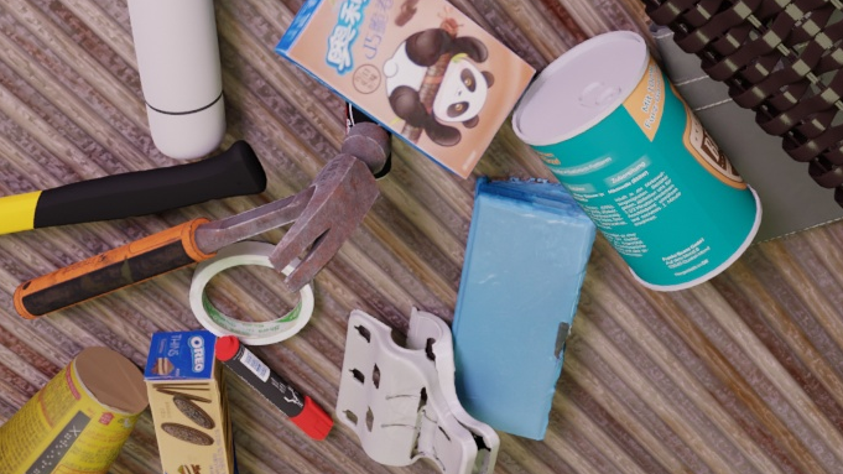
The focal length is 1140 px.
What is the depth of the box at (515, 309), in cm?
87.5
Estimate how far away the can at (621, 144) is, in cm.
74.7
